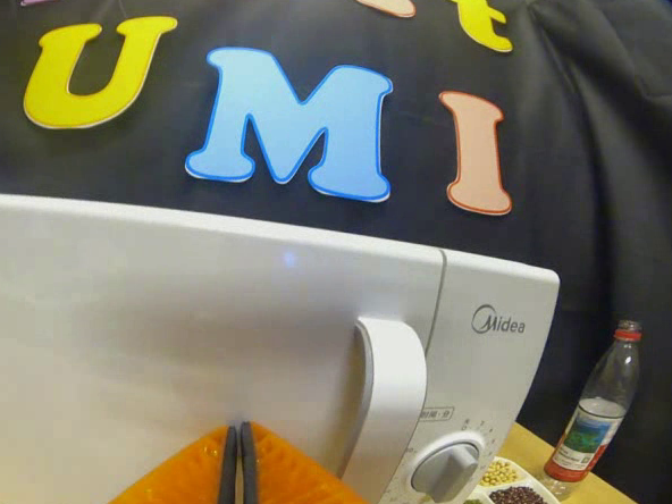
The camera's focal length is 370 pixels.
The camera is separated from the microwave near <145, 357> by 4.4 inches.
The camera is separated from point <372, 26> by 26.0 inches.
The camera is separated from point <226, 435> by 4.6 inches.
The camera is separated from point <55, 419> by 4.1 inches.
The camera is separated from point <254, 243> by 4.7 inches.
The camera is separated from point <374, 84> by 25.1 inches.
